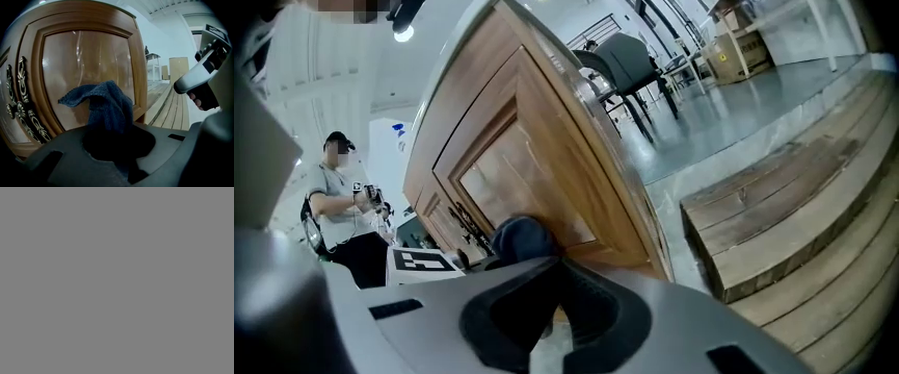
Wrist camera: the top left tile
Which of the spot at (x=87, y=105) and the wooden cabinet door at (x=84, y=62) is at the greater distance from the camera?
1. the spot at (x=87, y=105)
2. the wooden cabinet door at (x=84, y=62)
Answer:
1. the spot at (x=87, y=105)
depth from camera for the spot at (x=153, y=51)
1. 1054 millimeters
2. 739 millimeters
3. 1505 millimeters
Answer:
3. 1505 millimeters
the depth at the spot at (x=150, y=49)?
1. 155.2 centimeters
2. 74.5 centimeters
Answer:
1. 155.2 centimeters
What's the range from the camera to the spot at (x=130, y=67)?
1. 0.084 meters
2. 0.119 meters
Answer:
2. 0.119 meters
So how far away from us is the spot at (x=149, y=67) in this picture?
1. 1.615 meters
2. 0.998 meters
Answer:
1. 1.615 meters
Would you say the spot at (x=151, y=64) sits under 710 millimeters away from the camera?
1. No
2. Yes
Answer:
1. No
